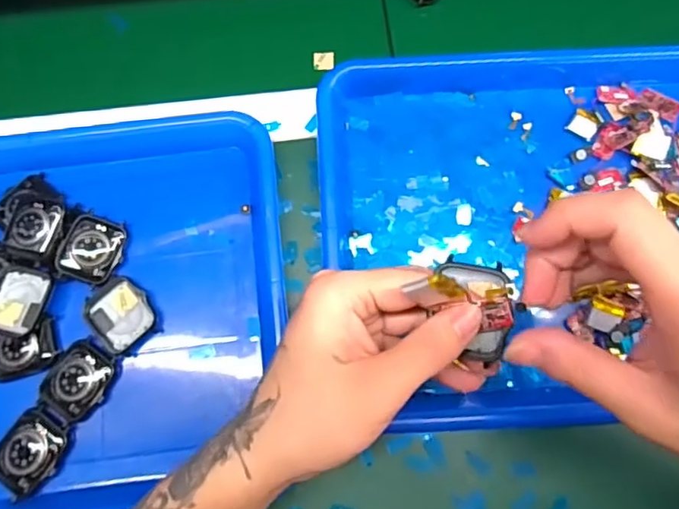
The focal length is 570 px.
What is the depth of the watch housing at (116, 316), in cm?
37.5
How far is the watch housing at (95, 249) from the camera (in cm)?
38.5
